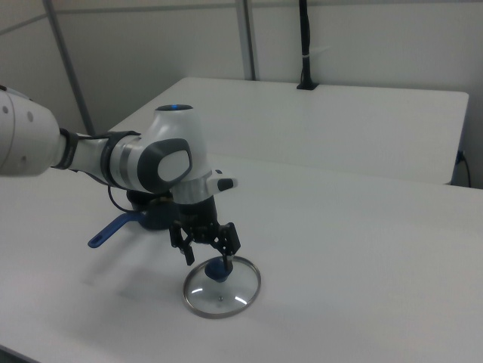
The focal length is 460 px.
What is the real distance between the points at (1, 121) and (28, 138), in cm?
3.8
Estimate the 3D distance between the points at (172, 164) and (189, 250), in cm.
26.6
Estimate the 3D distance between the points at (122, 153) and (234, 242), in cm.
29.0
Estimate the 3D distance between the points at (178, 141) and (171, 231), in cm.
23.9
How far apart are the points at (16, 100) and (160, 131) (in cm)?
24.6
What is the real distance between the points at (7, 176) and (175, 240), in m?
0.42
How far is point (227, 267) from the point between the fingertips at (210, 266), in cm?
5.2
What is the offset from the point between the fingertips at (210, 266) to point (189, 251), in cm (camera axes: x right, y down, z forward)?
-4.4, -3.0, 0.8
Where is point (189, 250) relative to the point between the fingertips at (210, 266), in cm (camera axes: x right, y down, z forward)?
-4.4, -3.2, 0.8
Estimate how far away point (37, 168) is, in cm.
60.0
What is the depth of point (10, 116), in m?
0.55
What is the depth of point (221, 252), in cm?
91.2
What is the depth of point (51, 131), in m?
0.60
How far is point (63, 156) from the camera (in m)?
0.74
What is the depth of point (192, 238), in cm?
92.1
